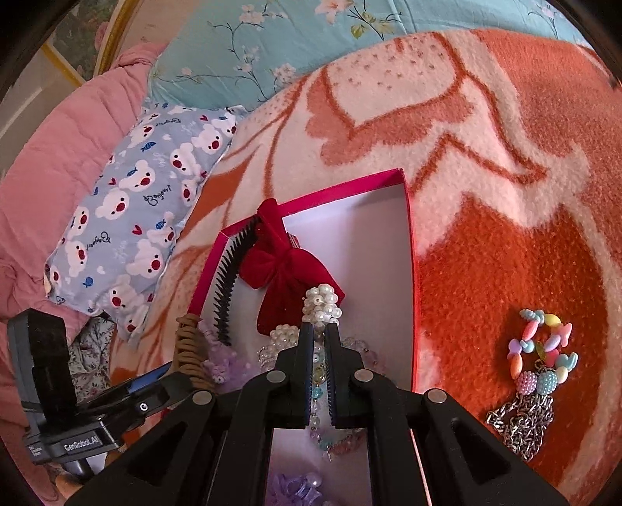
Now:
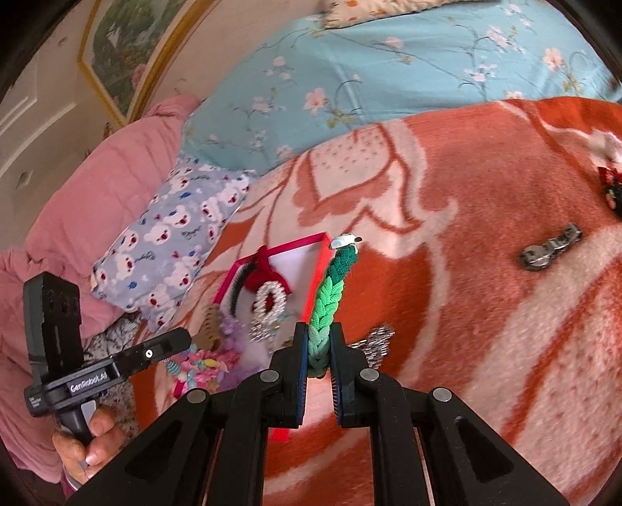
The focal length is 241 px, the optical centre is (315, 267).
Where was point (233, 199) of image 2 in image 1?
[215, 144]
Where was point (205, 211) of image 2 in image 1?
[176, 163]
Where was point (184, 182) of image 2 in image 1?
[147, 130]
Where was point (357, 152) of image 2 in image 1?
[404, 64]
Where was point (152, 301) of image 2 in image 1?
[116, 300]
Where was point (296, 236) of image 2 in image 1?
[326, 180]
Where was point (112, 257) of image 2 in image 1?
[62, 247]
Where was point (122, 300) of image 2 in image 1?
[81, 303]
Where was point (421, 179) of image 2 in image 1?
[517, 106]
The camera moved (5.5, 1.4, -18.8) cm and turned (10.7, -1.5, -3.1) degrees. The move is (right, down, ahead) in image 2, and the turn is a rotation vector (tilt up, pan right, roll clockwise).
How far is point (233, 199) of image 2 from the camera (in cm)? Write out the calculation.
In image 1: (215, 144)
Lens distortion: too large to triangulate
Depth ≈ 67.7 cm
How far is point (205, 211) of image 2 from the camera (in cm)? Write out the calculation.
In image 1: (176, 163)
Lens distortion: too large to triangulate
Depth ≈ 60.8 cm
